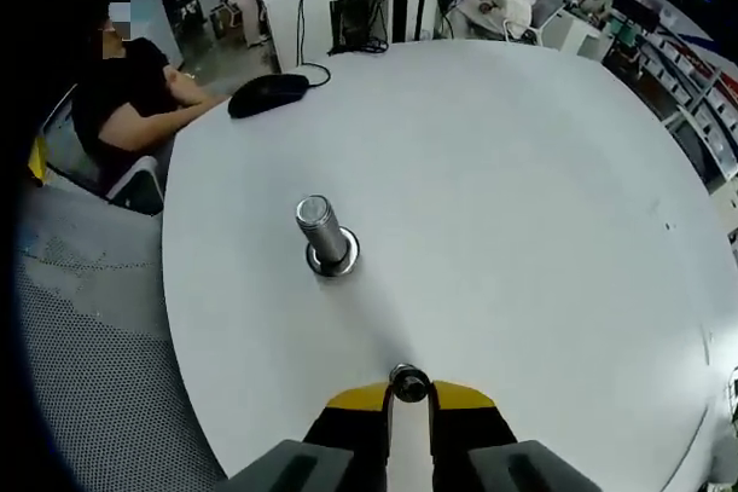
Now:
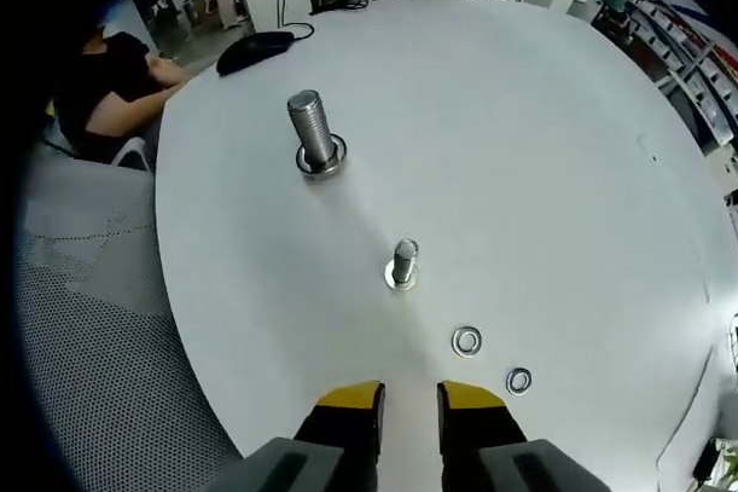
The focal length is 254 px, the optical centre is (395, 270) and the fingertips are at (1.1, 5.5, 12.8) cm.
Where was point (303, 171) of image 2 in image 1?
[313, 268]
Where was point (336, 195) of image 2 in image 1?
[346, 291]
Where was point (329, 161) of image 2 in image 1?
[341, 262]
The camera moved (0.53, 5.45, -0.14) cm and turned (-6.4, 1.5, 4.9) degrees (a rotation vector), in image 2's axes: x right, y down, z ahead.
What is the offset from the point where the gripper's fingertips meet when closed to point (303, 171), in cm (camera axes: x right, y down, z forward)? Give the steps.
In image 1: (313, 268)
Lens distortion: too large to triangulate
Estimated depth ≈ 16.2 cm
Right of the camera ≈ -6.6 cm
Down from the camera ≈ -7.1 cm
From the fingertips = (right, down, depth) - fingertips = (-6.6, -7.1, 16.2) - (1.1, 5.5, 12.8) = (-7.7, -12.6, 3.4) cm
Between the fingers? no
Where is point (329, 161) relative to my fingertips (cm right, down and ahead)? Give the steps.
In image 1: (341, 262)
Lens distortion: too large to triangulate
Estimated depth ≈ 15.5 cm
Right of the camera ≈ -4.5 cm
Down from the camera ≈ -7.3 cm
From the fingertips = (right, down, depth) - fingertips = (-4.5, -7.3, 15.5) - (1.1, 5.5, 12.8) = (-5.6, -12.8, 2.7) cm
Between the fingers? no
